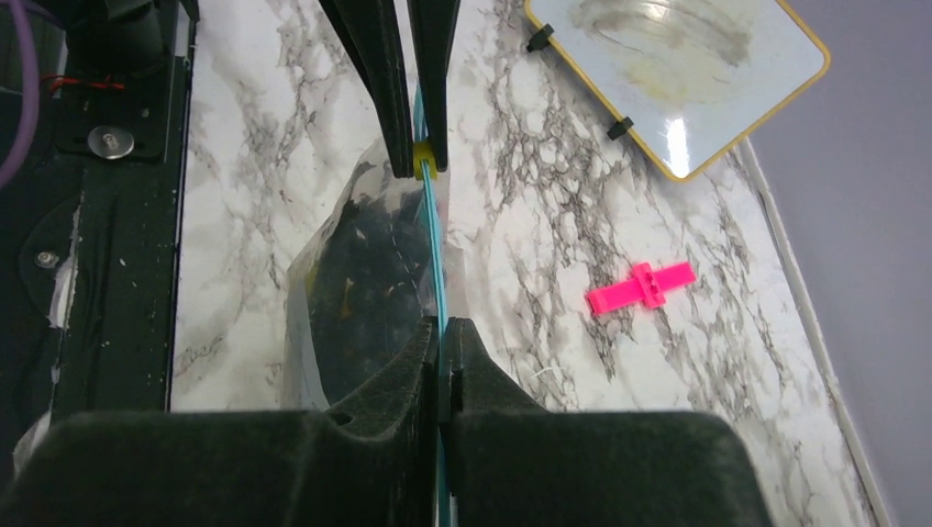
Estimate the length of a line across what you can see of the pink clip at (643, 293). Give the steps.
Actual size ≈ 4.7 cm
Endpoints: (632, 269), (651, 308)
Size in pixels = √((651 - 632)² + (308 - 269)²) = 43 px
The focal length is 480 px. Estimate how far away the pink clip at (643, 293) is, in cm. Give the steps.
Distance = focal length × actual size / size in pixels = 480 × 4.7 / 43 = 52.5 cm
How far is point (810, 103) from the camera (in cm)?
65.1
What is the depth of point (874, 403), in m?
0.581
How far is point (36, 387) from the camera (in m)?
0.300
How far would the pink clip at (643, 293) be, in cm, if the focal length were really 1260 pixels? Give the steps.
Distance = focal length × actual size / size in pixels = 1260 × 4.7 / 43 = 137.7 cm
